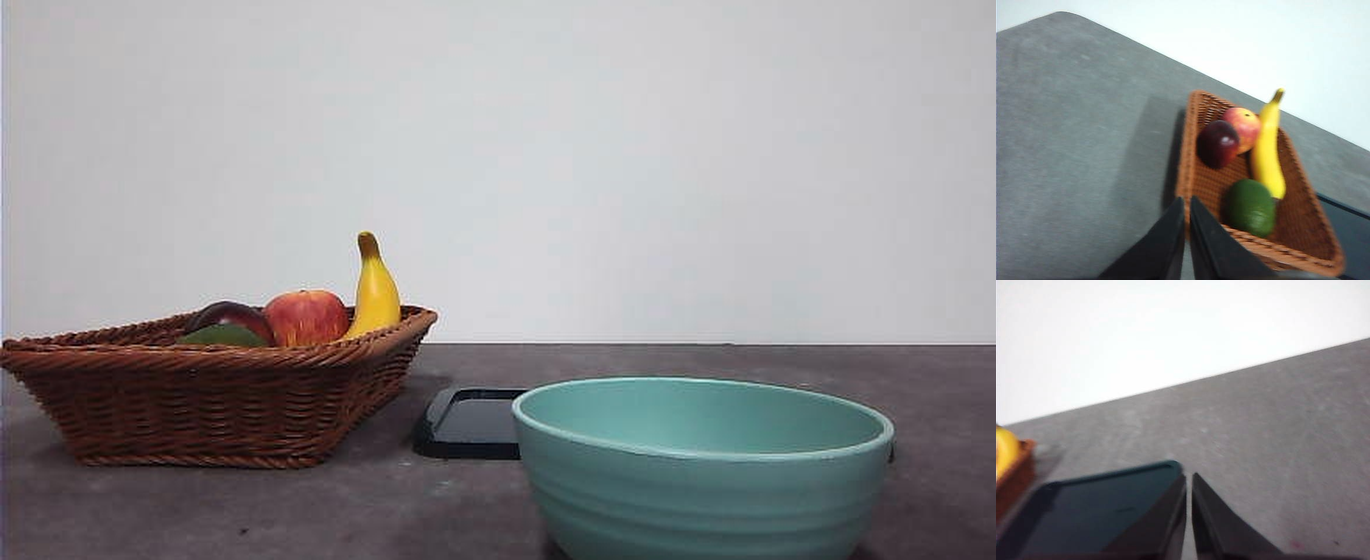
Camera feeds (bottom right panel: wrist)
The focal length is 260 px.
Which way and how far, horizontally and vertically, to line the fingers up with the dark flat tray at (1095,514)?
Answer:
13.2 cm left, 19.1 cm down
How far should the end effector advance along its axis to be level with the dark flat tray at (1095,514)?
Answer:
approx. 20.0 cm
